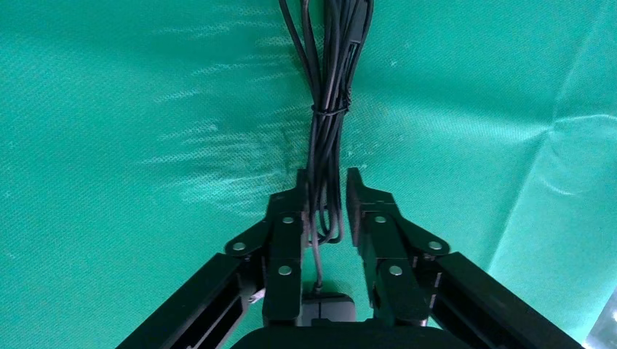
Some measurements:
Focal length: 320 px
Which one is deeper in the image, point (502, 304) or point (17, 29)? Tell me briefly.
It would be point (17, 29).
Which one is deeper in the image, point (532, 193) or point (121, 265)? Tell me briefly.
It would be point (532, 193).
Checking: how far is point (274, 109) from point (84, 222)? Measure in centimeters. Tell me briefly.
It's about 10.6 cm.
